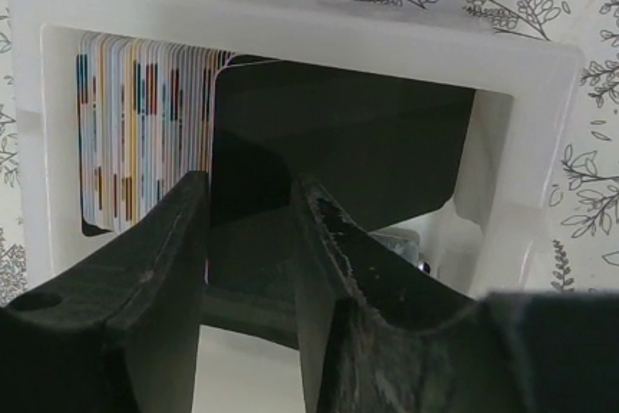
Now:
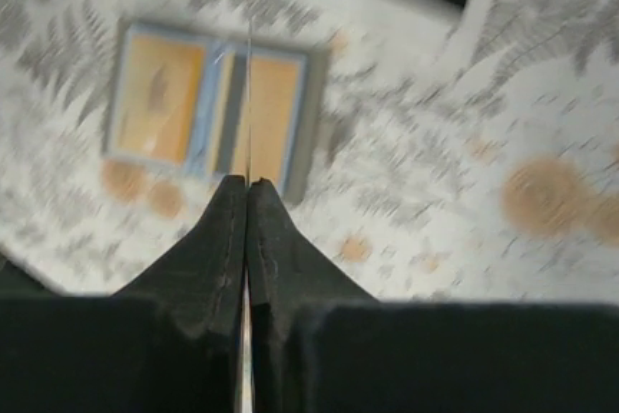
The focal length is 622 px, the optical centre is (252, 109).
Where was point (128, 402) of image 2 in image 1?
on the gripper
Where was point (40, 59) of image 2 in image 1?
out of view
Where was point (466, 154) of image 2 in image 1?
out of view
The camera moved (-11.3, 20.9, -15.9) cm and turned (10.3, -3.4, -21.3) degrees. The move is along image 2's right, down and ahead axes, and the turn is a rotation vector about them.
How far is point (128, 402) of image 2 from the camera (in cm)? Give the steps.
In image 1: it moves with the camera, so can't triangulate
Depth ≈ 3.0 cm
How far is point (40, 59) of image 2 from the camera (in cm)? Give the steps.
In image 1: out of view, so can't triangulate
Depth ≈ 50.2 cm
